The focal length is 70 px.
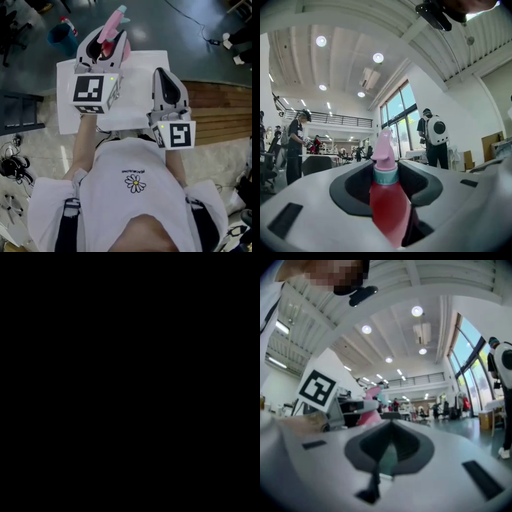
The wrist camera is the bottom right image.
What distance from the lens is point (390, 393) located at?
258.35 inches

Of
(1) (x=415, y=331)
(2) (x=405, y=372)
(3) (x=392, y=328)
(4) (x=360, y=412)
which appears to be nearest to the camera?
(4) (x=360, y=412)

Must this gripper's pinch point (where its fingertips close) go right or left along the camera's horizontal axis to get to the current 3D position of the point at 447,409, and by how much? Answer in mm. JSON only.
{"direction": "right", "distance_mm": 3497}

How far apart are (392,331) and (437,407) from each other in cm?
694.5

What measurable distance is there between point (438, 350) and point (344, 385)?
254.52 inches

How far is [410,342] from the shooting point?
514.1 centimetres

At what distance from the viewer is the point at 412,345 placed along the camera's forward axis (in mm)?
5414

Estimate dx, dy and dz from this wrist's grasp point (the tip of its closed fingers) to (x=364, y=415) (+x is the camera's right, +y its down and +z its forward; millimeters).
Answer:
(-60, 31, 83)

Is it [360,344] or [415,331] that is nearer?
[415,331]

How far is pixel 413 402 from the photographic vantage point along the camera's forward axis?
6713mm

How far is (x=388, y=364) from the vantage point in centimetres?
721.8

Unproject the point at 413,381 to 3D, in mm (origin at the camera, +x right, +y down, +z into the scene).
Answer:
(2330, -439, 6040)

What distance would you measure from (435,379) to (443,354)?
204.2cm

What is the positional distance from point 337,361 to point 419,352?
17.837ft

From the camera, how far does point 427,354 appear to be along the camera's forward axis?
5814 millimetres

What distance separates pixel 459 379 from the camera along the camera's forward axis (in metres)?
3.342

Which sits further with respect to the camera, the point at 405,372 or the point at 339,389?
the point at 405,372

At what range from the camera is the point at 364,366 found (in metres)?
8.477

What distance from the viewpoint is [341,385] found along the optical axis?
3612 mm

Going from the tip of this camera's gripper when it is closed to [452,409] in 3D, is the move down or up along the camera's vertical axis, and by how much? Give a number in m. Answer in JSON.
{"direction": "down", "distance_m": 1.441}

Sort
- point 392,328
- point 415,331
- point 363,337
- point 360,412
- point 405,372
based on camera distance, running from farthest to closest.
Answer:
point 405,372 → point 363,337 → point 392,328 → point 415,331 → point 360,412

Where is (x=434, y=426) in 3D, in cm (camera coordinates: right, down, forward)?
(211.0, 182.5, 265.7)

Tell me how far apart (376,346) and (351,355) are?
2.633 metres

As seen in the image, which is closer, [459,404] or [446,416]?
[459,404]

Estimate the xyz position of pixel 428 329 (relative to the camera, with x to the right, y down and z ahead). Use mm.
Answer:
(2453, -3364, 3326)

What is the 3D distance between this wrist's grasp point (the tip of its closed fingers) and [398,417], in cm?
118.3

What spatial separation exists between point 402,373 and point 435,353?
3701mm
